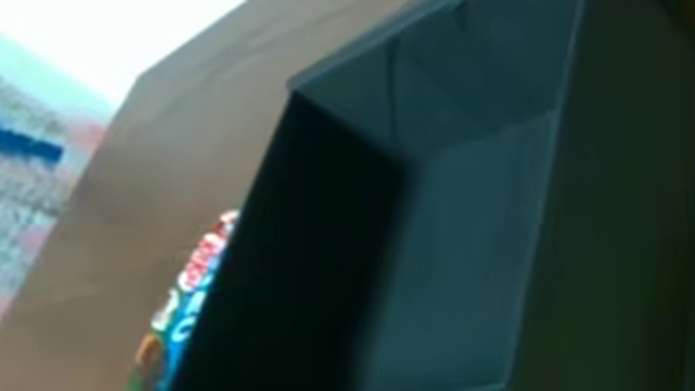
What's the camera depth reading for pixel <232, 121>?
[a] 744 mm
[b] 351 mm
a
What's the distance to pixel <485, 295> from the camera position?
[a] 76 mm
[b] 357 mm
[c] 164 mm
b
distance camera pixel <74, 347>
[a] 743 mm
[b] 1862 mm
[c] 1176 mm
a
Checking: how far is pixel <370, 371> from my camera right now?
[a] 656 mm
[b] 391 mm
b
